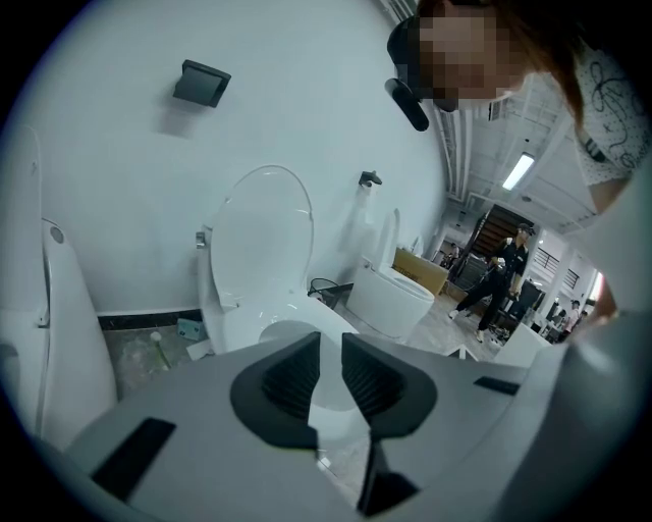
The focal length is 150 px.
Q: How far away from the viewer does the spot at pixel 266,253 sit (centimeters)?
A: The spot at pixel 266,253 sits about 47.3 centimeters away.
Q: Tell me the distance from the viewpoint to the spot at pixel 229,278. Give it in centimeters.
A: 39.9 centimeters from the camera.
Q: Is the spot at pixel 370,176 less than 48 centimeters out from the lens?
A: No.
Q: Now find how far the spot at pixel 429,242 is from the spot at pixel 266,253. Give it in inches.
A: About 192.4 inches.
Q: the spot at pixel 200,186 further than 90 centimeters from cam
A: No.
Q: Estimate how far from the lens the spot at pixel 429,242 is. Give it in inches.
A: The depth is 160.9 inches.
